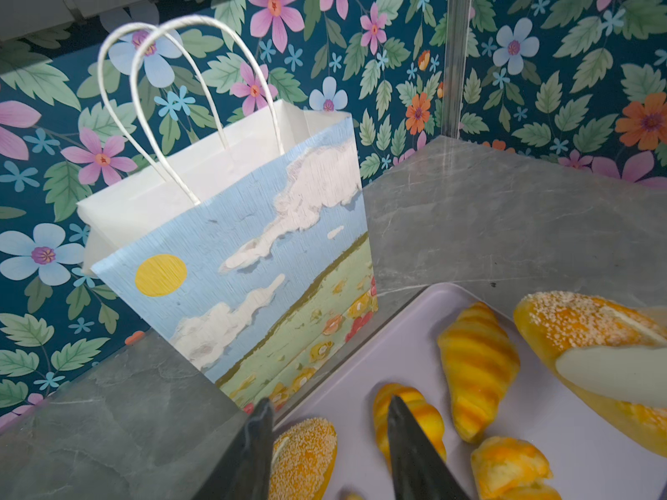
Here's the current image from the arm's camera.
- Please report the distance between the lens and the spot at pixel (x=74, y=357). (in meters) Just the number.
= 0.457
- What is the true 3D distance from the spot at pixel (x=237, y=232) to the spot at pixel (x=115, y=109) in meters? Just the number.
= 0.311
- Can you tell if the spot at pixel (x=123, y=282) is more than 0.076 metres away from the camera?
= yes
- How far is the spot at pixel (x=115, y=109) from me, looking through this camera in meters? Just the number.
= 0.367
